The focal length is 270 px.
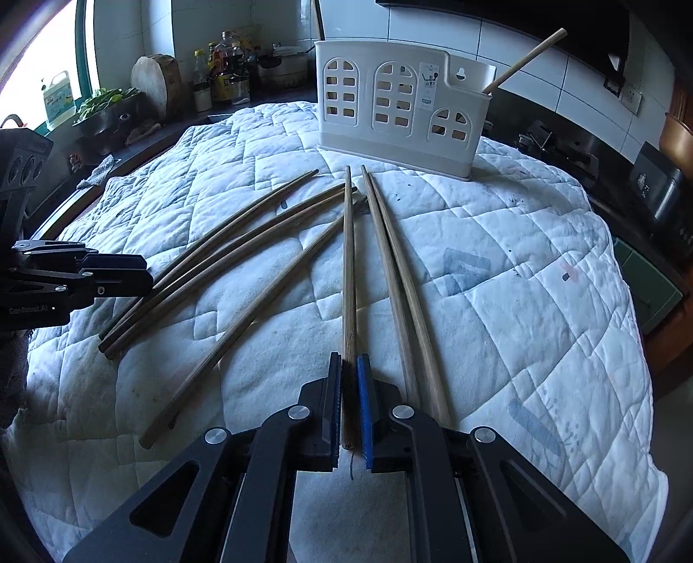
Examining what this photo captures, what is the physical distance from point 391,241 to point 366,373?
0.106 m

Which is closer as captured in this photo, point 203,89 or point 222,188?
point 222,188

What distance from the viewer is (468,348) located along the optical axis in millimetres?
138

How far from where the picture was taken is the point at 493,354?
0.135 m

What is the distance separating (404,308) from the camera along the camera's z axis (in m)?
0.152

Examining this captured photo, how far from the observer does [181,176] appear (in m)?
0.272

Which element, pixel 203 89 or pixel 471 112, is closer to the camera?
pixel 471 112

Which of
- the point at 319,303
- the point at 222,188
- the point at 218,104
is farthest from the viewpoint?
the point at 218,104

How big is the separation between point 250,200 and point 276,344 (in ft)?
0.493

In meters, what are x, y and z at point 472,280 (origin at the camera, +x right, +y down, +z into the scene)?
(0.087, -0.010, 0.169)

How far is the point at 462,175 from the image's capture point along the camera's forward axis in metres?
0.258

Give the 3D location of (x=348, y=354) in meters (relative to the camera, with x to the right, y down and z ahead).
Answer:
(0.002, 0.029, 0.131)

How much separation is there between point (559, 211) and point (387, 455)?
0.348m

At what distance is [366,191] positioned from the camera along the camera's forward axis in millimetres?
231

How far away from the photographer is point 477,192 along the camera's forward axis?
0.245 meters

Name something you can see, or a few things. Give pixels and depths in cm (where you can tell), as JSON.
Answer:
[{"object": "chopping block", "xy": [158, 85]}, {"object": "holder", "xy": [399, 104], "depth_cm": 22.0}]

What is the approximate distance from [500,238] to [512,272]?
40 millimetres

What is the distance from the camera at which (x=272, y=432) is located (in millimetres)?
71
